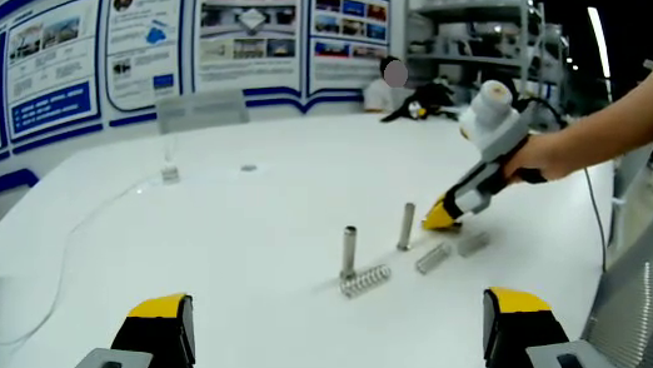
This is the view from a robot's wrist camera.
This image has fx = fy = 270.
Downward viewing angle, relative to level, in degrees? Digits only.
23
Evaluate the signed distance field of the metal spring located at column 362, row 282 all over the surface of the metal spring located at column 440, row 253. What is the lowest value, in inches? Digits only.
1.2
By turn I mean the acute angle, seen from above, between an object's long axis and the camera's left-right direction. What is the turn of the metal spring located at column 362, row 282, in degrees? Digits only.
29
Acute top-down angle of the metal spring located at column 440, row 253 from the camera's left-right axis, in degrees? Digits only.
35
